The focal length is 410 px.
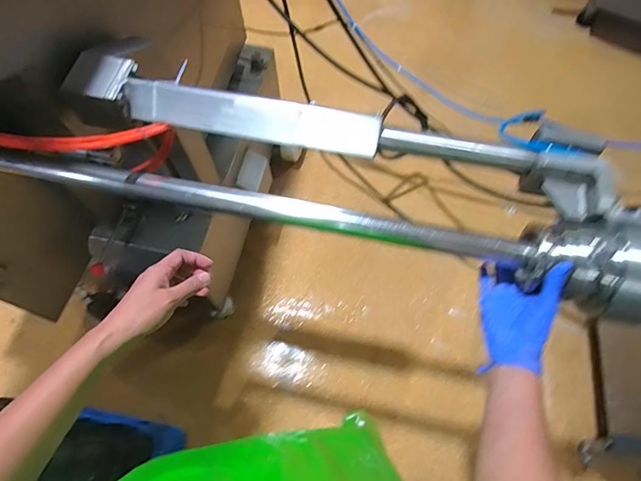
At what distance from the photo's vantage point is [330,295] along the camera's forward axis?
60.82 inches

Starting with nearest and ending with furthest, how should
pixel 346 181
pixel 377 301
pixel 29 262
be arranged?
pixel 29 262
pixel 377 301
pixel 346 181

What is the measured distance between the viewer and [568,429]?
4.344 feet

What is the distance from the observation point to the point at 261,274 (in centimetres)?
156.2

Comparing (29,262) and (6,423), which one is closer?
(6,423)

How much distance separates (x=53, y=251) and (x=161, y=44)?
0.65 meters

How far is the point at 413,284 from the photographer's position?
1531 millimetres

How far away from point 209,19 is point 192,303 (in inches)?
36.38

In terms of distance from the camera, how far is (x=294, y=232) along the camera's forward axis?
5.293ft

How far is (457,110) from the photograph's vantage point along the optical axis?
158.4 centimetres

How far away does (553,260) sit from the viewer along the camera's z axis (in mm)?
503

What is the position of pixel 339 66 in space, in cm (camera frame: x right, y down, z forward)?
(5.9, -54.6, 130.4)

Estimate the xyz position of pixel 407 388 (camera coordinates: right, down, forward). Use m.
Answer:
(0.295, 0.500, 1.399)

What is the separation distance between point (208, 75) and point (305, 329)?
0.94m

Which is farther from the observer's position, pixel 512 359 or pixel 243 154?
pixel 243 154

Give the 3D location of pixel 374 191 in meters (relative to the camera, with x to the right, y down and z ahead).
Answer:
(0.226, -0.204, 1.725)

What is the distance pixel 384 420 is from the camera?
137.8cm

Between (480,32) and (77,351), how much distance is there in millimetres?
2188

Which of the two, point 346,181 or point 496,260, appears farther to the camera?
point 346,181

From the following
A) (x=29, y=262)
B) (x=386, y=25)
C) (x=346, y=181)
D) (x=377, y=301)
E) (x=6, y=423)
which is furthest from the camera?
(x=386, y=25)

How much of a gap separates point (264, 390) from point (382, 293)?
54.0cm

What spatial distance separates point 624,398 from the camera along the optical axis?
1.12 m

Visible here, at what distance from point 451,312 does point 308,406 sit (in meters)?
0.60
